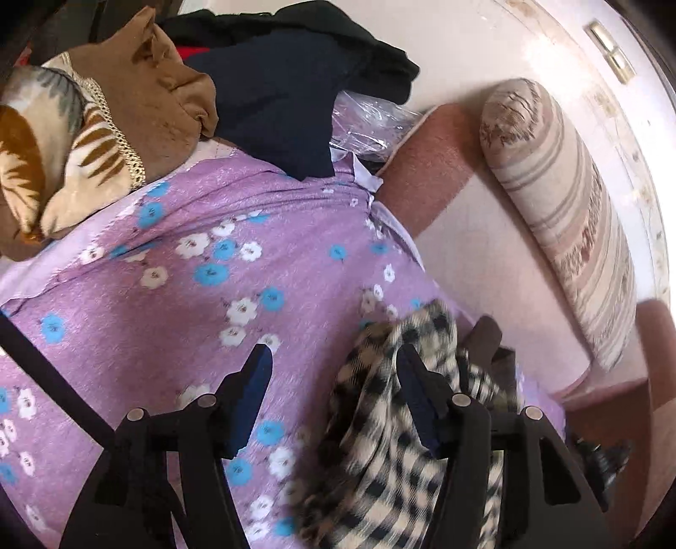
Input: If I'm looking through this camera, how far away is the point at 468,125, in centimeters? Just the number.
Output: 36.2
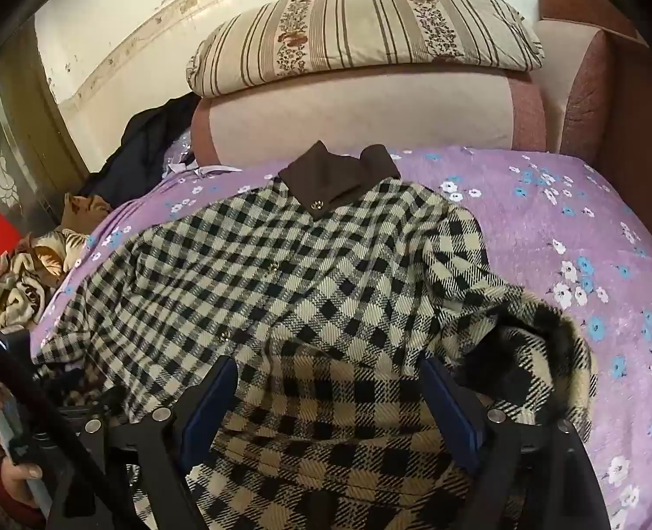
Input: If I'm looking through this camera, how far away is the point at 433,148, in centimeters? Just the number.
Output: 42.7
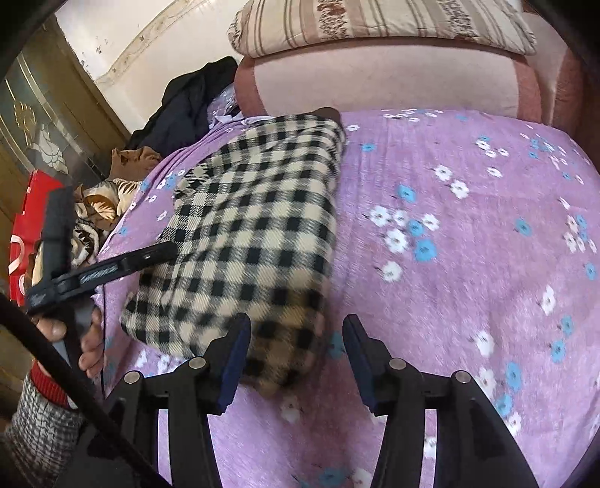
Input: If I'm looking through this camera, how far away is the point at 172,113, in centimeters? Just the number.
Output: 53.4
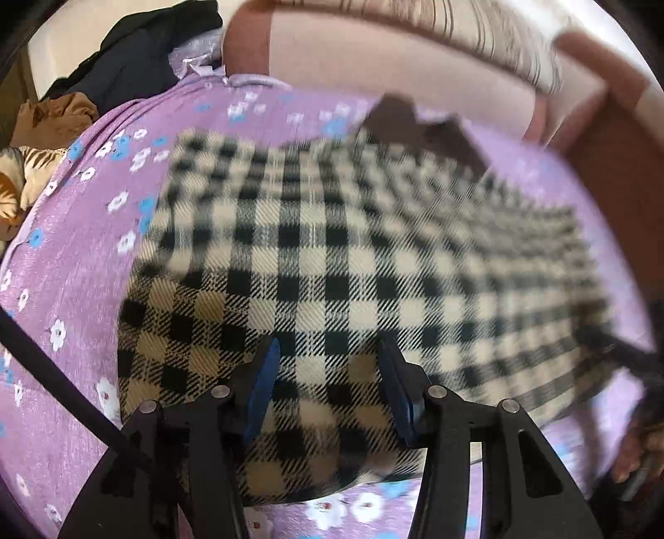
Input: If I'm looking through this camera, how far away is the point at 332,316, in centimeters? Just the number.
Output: 12.4
